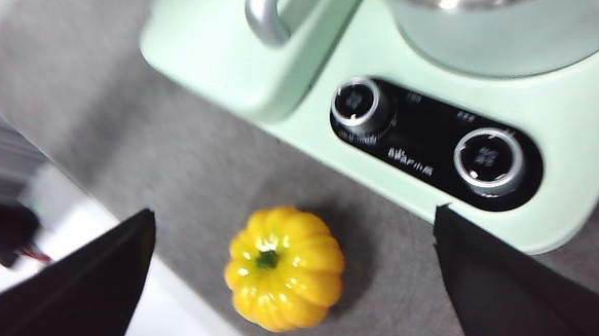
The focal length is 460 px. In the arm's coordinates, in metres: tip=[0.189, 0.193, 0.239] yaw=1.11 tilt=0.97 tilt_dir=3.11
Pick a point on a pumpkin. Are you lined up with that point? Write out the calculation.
Pumpkin: at (285, 269)
Where the gripper would land if lowered straight down: (472, 298)
Error right in the image ~ -0.102 m
Error up in the image ~ 0.016 m
Image right, in the arm's axes = (cos(yaw), sin(yaw)) = (cos(1.11), sin(1.11)) = (0.445, 0.896)
Image up, in the arm's axes = (-sin(yaw), cos(yaw)) = (-0.896, 0.445)
Move = error right * image right + error up * image up = -0.102 * (0.445, 0.896) + 0.016 * (-0.896, 0.445) = (-0.060, -0.084) m
Goal = tip + move = (0.189, 0.193) + (-0.060, -0.084) = (0.129, 0.109) m
Length of the move = sqrt((-0.060)**2 + (-0.084)**2) = 0.103 m
Lined up (within 0.02 m)? 0.103 >= 0.02, so no
